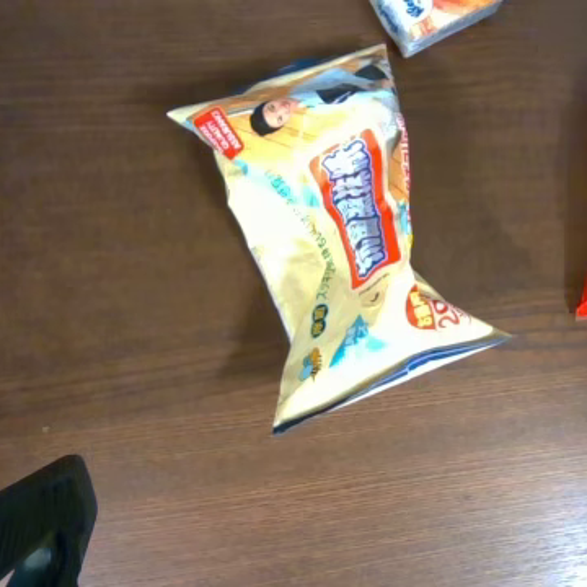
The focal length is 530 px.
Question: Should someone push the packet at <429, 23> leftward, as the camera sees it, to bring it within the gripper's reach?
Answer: yes

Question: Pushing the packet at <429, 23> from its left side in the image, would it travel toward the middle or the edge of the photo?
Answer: the edge

